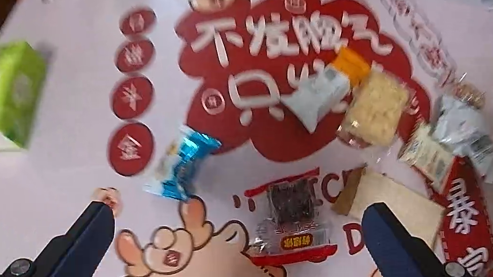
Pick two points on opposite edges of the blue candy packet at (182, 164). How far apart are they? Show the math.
Real span ≈ 7.3 cm
Edges: (165, 196), (201, 133)
Span in pixels = √((201 − 165)² + (196 − 133)²) = 73 px
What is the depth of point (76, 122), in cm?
32.1
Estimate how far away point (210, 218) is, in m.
0.272
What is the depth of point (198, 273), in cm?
24.6
